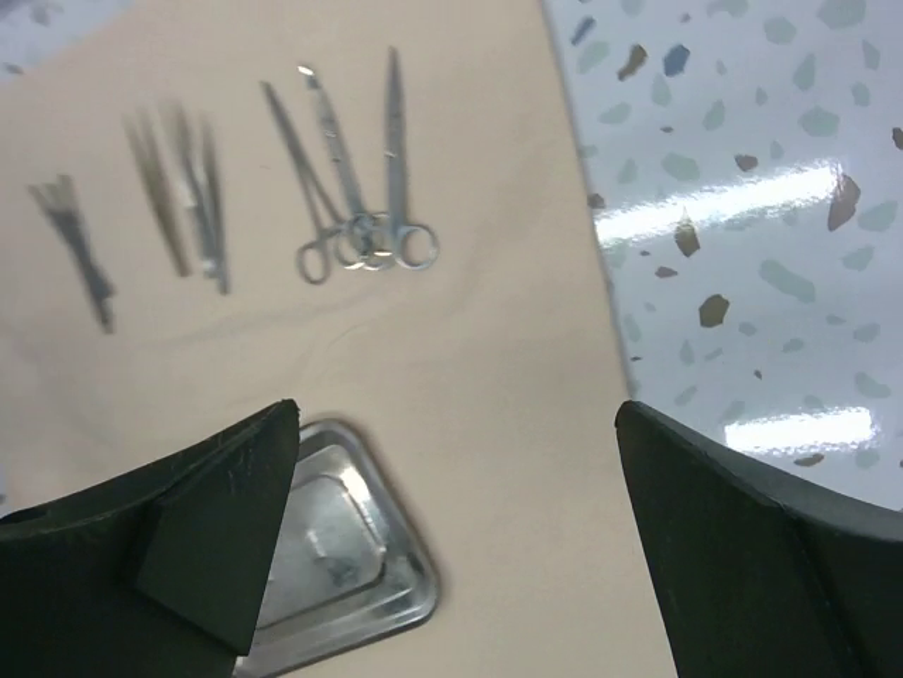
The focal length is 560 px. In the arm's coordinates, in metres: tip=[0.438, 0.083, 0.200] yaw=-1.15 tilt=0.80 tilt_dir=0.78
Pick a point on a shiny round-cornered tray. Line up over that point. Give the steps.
Shiny round-cornered tray: pixel (339, 564)
Going straight down, the gripper lands at: (574, 334)
Error right in the picture ≈ -0.170 m
Error up in the picture ≈ -0.180 m
Picture right, in the arm's axes = (cos(yaw), sin(yaw)) = (cos(-1.15), sin(-1.15)) = (0.408, -0.913)
Picture up, in the arm's axes = (-sin(yaw), cos(yaw)) = (0.913, 0.408)
Move = error right × picture right + error up × picture up = -0.170 × (0.408, -0.913) + (-0.180) × (0.913, 0.408) = (-0.234, 0.082) m
Goal = tip + move = (0.438, 0.083) + (-0.234, 0.082) = (0.204, 0.165) m
Length of the move = √((-0.234)² + 0.082²) = 0.248 m
Lined up already (within 0.02 m)? 0.248 ≥ 0.02, so no
